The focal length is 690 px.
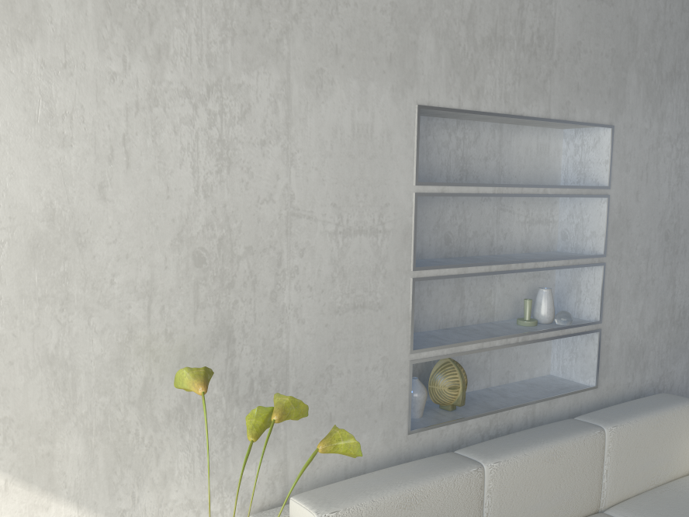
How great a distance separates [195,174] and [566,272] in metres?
1.64

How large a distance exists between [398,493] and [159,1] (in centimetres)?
133

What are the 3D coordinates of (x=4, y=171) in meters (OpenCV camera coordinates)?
(-0.69, -0.18, 1.40)

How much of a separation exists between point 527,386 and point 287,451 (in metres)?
1.14

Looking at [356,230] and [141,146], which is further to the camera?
[356,230]

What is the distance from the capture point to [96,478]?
5.15ft

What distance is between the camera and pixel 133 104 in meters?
1.53

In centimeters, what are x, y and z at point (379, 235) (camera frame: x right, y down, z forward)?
(10, -6, 195)

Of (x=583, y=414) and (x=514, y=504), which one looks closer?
(x=514, y=504)

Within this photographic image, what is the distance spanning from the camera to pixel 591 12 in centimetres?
237

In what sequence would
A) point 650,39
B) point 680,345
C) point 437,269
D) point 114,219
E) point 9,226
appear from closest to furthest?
point 9,226 < point 114,219 < point 437,269 < point 650,39 < point 680,345

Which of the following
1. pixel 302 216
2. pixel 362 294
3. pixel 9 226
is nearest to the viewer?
pixel 9 226

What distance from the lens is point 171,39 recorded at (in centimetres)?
157

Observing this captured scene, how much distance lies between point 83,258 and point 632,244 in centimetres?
203

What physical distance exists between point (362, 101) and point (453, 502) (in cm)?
113

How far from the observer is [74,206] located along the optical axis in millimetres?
1486

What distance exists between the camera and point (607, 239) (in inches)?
100

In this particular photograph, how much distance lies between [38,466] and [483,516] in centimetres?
121

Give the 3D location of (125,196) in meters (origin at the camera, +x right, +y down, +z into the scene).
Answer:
(-0.49, -0.14, 1.54)

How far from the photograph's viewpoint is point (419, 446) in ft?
6.97

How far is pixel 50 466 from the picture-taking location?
1509 mm

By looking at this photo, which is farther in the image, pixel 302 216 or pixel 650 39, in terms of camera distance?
pixel 650 39

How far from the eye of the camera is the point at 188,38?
1.59 meters
